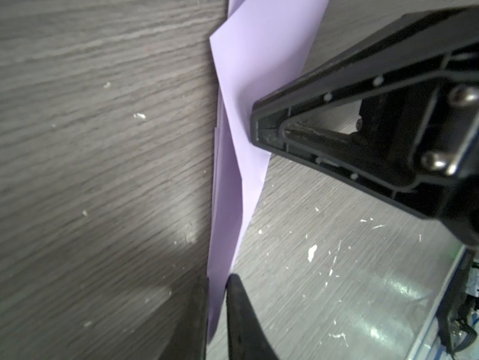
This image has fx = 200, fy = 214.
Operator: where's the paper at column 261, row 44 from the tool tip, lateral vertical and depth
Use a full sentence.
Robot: Reaching the paper means the fingers travel 1.0 inches to the right, 3.8 inches up and 2.3 inches forward.
